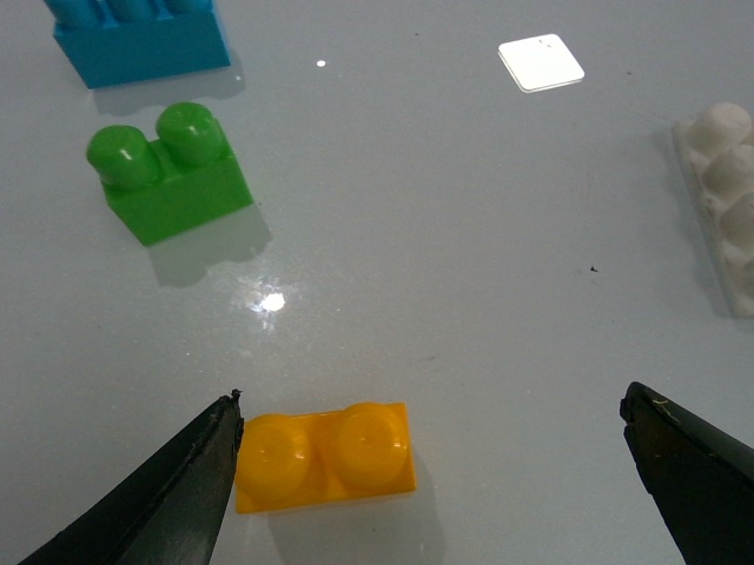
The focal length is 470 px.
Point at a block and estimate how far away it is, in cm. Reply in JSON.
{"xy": [342, 456], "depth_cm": 15.0}
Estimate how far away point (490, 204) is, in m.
0.269
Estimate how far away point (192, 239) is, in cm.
25.8
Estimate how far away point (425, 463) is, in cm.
20.5
